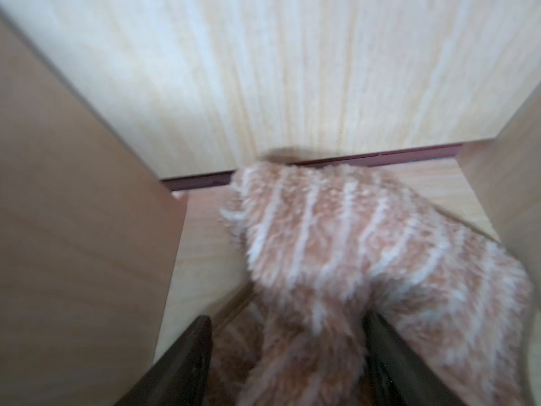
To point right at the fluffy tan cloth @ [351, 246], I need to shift 2 cm to the right and 3 cm up.
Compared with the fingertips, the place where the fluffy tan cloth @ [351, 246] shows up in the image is higher.
